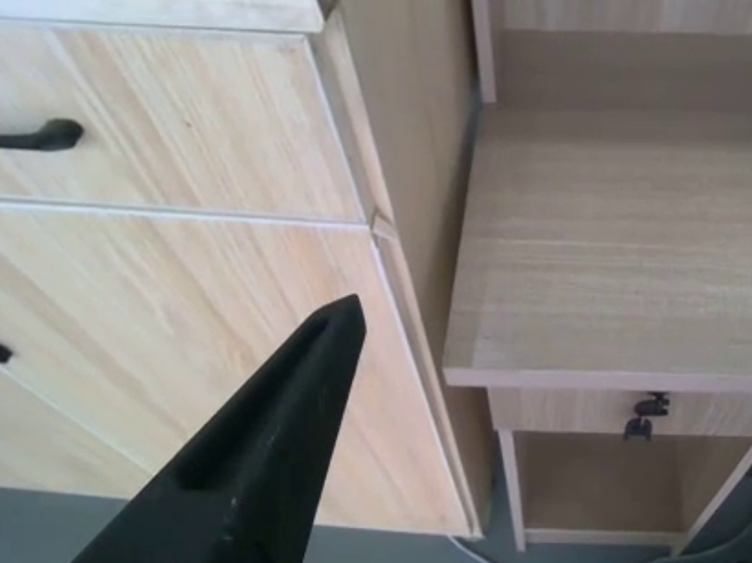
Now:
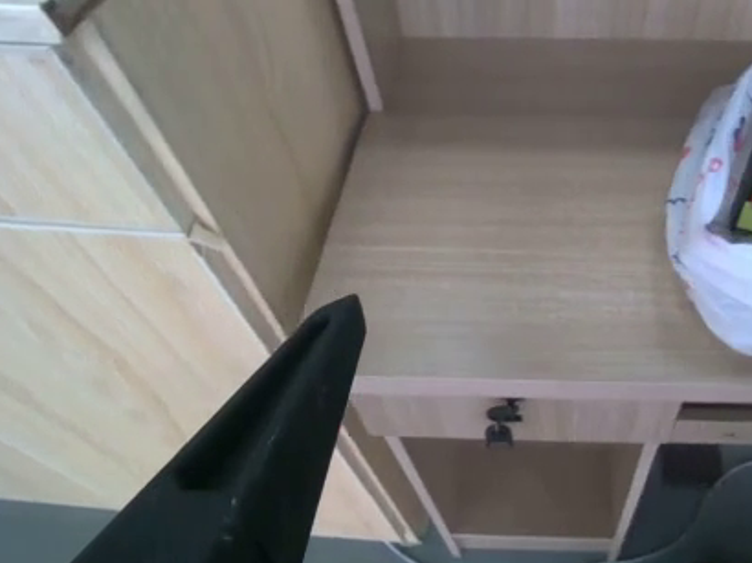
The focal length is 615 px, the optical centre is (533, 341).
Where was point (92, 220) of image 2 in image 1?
[277, 211]
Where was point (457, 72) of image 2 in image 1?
[564, 65]
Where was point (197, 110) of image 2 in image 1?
[388, 101]
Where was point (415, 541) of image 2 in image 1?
[480, 536]
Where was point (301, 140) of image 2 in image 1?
[442, 132]
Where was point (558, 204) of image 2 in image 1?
[688, 199]
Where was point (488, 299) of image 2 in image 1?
[636, 294]
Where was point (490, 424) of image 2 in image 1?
[632, 418]
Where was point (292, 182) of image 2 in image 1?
[435, 174]
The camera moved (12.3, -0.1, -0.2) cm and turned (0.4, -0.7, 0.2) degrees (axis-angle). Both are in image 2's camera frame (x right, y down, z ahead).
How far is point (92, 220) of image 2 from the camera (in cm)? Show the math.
Same point in image 1: (277, 211)
Lens distortion: small
Without the rotation = (277, 211) rotated by (-0.4, 0.7, -0.2) degrees = (286, 217)
Parallax in x = 286 - 92 = 194 px
Pixels from centre = 286 - 533 = -247 px
Depth = (focal length * move right - pixels from centre * move ahead) / parallax = (615 * 12.3 - (-247) * (-0.2)) / 194 = (7564.5 - 49.4) / 194 = 7515.1 / 194 = 38.7 cm
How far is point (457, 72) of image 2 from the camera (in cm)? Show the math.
Same point in image 1: (564, 65)
Lens distortion: small
Without the rotation = (564, 65) rotated by (-0.4, 0.7, -0.2) degrees = (570, 70)
Parallax in x = 570 - 457 = 113 px
Pixels from centre = 570 - 533 = 37 px
Depth = (focal length * move right - pixels from centre * move ahead) / parallax = (615 * 12.3 - 37 * (-0.2)) / 113 = (7564.5 - (-7.4)) / 113 = 7571.9 / 113 = 67.0 cm
